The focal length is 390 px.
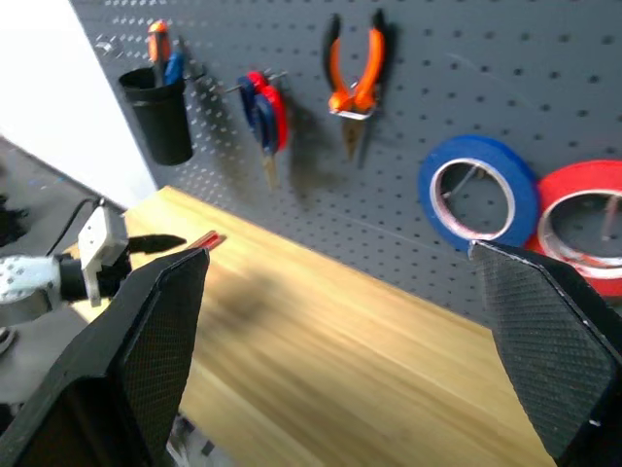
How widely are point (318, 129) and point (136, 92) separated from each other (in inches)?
8.79

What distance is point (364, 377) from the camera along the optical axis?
446 millimetres

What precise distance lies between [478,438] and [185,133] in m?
0.496

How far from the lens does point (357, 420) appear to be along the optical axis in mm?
412

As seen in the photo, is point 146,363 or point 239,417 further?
point 239,417

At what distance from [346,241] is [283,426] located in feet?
0.819

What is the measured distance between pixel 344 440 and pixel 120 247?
31.2 cm

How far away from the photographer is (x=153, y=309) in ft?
0.226

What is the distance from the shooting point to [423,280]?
0.497 meters

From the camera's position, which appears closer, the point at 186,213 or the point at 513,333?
the point at 513,333

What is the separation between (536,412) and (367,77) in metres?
0.310

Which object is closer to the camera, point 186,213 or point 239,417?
point 239,417

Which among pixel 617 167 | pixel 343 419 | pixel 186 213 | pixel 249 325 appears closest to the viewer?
pixel 617 167

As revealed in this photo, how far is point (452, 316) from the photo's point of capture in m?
0.481

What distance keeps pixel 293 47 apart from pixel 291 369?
14.48 inches

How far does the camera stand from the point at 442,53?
30.7cm

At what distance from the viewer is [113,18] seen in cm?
56.3

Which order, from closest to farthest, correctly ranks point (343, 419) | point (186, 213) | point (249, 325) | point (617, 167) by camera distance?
point (617, 167) → point (343, 419) → point (249, 325) → point (186, 213)

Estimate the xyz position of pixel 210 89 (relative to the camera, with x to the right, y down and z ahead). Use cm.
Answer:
(-13.1, -19.6, 52.2)

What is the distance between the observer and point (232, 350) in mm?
505

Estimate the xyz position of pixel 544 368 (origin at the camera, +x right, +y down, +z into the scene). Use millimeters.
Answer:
(46, 26, 73)

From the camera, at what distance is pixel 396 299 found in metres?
0.514

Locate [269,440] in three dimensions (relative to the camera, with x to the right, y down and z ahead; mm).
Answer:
(-40, 225, 413)
